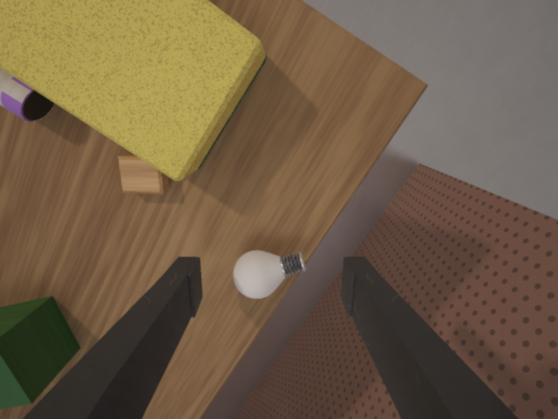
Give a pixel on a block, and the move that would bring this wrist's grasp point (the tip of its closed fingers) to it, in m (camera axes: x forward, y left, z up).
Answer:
[141,176], offset (0.003, 0.070, 0.053)

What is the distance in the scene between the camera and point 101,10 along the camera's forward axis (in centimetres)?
12.1

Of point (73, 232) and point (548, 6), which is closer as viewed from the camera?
point (73, 232)

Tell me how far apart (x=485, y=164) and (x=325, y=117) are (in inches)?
32.17

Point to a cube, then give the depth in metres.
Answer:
[32,349], 0.181 metres

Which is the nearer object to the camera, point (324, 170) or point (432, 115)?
point (324, 170)

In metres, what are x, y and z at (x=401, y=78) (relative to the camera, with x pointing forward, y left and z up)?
(0.156, -0.062, 0.066)

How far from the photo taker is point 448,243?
0.547 metres

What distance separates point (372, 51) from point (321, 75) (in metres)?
0.027

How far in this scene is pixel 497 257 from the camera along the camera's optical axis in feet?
1.446

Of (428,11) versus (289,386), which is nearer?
(428,11)

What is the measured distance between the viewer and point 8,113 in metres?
0.167

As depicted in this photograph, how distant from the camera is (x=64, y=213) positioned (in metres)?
0.184

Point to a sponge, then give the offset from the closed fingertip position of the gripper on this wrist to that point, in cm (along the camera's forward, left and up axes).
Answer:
(136, 70), offset (-3.3, 5.5, 9.3)

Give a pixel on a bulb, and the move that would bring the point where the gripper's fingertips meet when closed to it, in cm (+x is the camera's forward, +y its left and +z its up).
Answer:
(264, 271), offset (0.4, 0.4, 0.2)

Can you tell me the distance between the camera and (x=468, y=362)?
39.9 cm

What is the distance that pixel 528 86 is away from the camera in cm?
73.8

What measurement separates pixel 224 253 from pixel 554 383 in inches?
14.17

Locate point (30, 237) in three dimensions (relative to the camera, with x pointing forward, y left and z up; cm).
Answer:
(19.0, 15.3, -1.7)

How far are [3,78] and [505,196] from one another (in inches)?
39.30

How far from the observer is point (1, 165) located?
176mm
